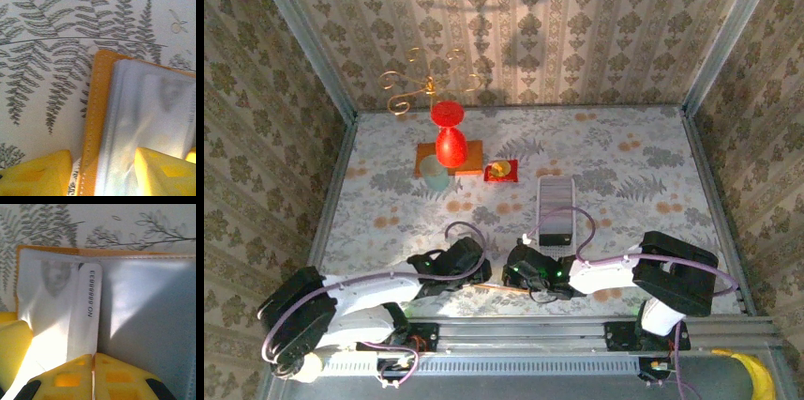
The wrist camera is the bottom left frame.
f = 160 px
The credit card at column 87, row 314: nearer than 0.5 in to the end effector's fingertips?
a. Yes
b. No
b

